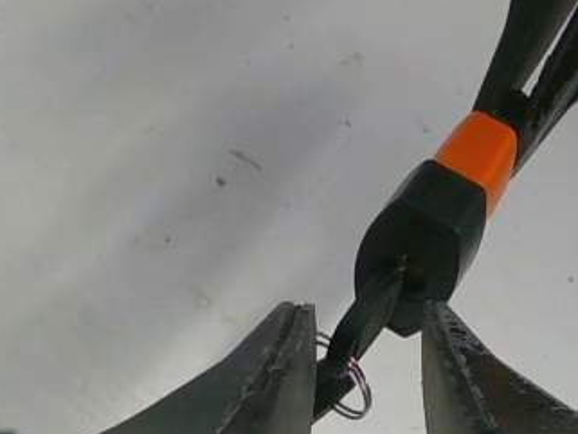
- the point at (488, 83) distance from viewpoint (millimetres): 186
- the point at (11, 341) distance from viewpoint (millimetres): 250
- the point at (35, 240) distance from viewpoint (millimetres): 267
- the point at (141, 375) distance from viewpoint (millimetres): 258
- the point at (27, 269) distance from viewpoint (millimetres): 262
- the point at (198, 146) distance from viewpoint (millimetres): 305
